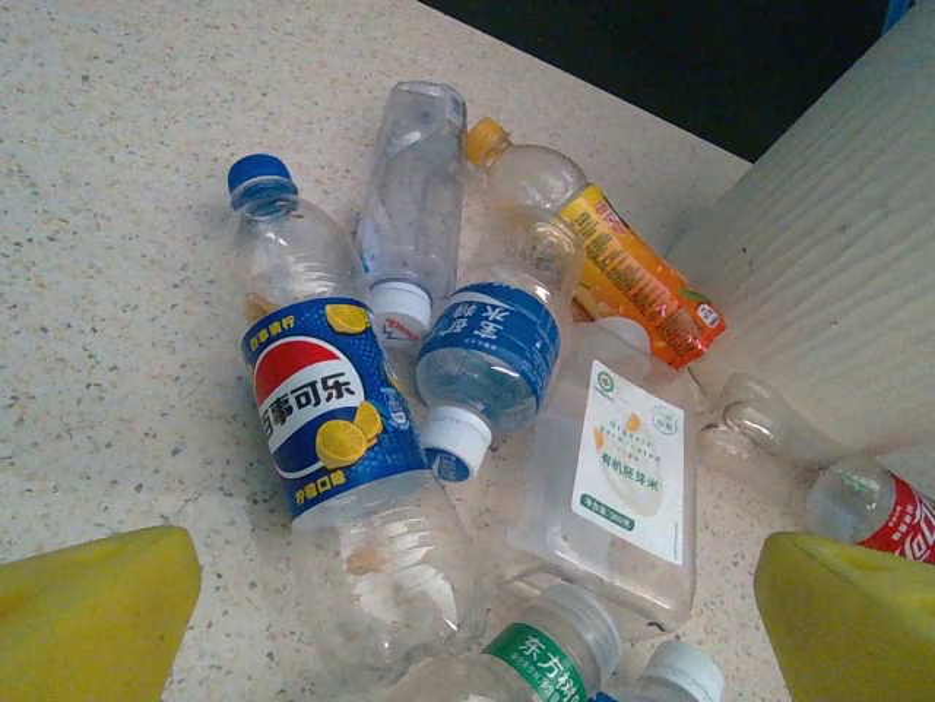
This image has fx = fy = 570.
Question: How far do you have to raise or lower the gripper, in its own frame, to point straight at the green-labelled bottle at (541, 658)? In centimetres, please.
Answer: The gripper's vertical error to the green-labelled bottle at (541, 658), expressed in its own frame, is 11.9 centimetres down.

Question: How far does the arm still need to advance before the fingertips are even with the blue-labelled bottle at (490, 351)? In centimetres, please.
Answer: About 15.6 centimetres along the axis.

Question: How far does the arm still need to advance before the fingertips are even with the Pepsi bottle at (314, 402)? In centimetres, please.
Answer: About 10.6 centimetres along the axis.

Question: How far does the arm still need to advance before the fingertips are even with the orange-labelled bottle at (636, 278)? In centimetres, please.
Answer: About 26.6 centimetres along the axis.

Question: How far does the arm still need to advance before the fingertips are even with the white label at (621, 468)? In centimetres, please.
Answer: About 14.3 centimetres along the axis.

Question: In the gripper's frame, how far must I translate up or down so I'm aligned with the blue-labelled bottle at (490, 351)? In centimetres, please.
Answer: The up/down offset of the blue-labelled bottle at (490, 351) from the tool axis, in gripper coordinates, is 4.2 centimetres down.

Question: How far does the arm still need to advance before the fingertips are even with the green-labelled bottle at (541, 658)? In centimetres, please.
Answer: About 6.4 centimetres along the axis.

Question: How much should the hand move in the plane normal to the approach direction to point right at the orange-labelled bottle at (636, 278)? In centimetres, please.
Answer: The gripper should go 9.8 centimetres to the right and 4.7 centimetres down.

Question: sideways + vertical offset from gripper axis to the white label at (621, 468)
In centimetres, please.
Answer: In the tool frame, pointing the fingers straight at the white label at (621, 468) calls for a shift of 6.7 centimetres to the right and 9.5 centimetres down.

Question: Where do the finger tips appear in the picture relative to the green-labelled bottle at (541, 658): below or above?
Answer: The finger tips appear above the green-labelled bottle at (541, 658) in the picture.

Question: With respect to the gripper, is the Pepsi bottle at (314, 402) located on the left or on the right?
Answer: Pretty sure it's left.

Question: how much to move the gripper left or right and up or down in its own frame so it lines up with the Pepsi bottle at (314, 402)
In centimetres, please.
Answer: The in-plane displacement from the gripper axis to the Pepsi bottle at (314, 402) amounts to 5.8 centimetres to the left and 3.8 centimetres down.

